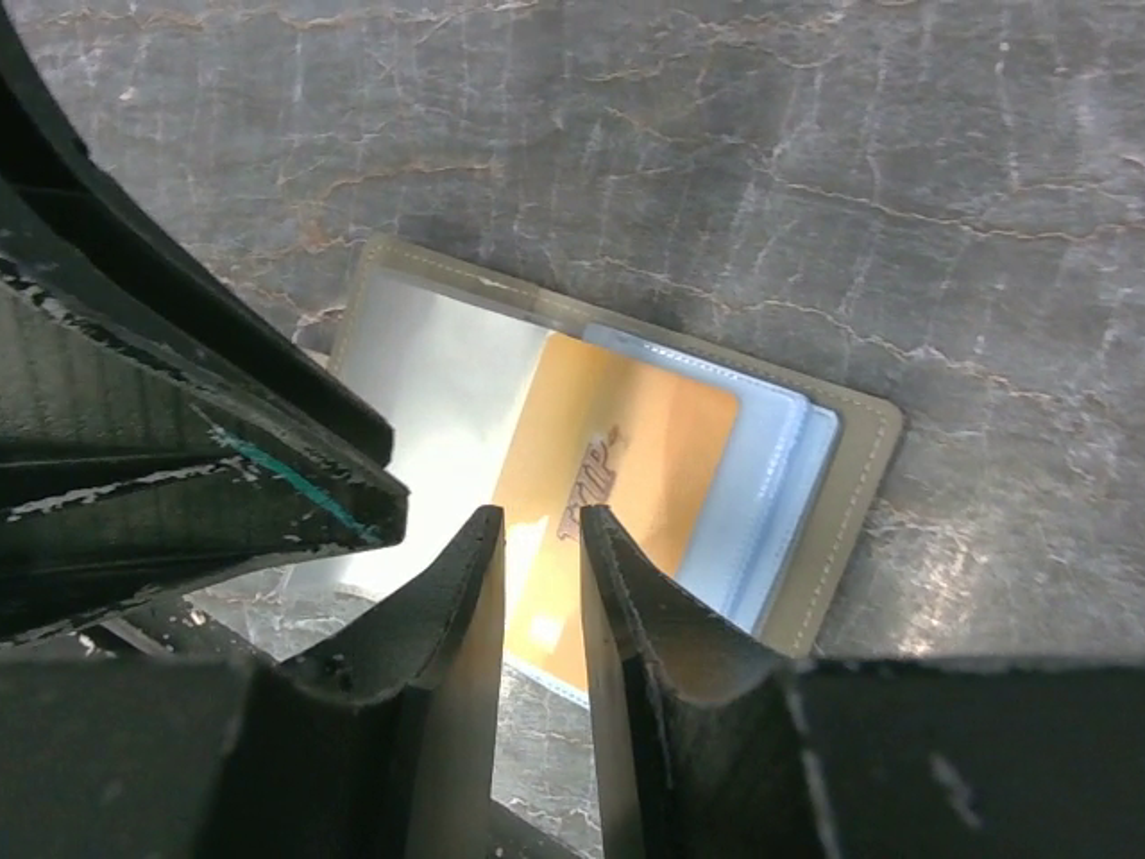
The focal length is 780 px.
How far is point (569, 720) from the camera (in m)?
0.22
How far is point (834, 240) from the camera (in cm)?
19.4
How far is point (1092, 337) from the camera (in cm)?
17.3
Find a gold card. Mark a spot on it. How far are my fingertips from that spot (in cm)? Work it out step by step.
Where the fingertips would meet: pixel (543, 521), depth ~ 14.9 cm
Gold card: pixel (623, 425), depth ~ 20.1 cm
Ahead = object depth - fingertip depth = 20.1 - 14.9 = 5.2 cm
Right of the fingertips ~ 2.0 cm
Down from the fingertips ~ -1.9 cm
Straight-line distance = sqrt(ahead**2 + right**2 + down**2) = sqrt(5.2**2 + 2.0**2 + (-1.9)**2) = 5.9 cm
